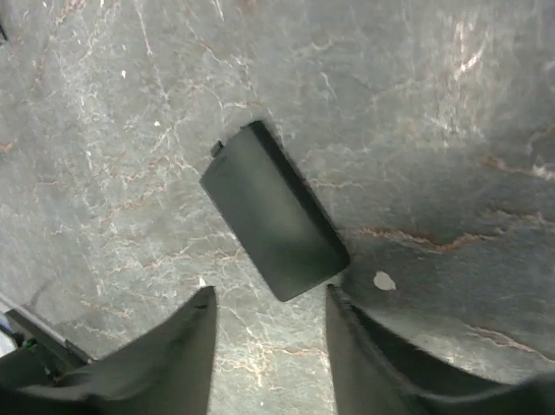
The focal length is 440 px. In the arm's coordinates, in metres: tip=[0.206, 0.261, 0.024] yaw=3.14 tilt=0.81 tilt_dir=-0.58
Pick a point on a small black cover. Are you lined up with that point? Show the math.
Small black cover: at (273, 208)
Going straight down, the gripper lands at: (291, 282)
Offset right in the image ≈ -0.008 m
Offset up in the image ≈ 0.027 m
Image right, in the arm's axes = (cos(yaw), sin(yaw)) = (cos(3.14), sin(3.14)) = (-1.000, 0.002)
Image up, in the arm's axes = (-sin(yaw), cos(yaw)) = (-0.002, -1.000)
Move = offset right × image right + offset up × image up = -0.008 × (-1.000, 0.002) + 0.027 × (-0.002, -1.000) = (0.008, -0.027) m
Goal = tip + move = (0.206, 0.261) + (0.008, -0.027) = (0.214, 0.234) m
Length of the move = √(0.008² + (-0.027)²) = 0.028 m
Lined up (within 0.02 m)? 0.028 ≥ 0.02, so no
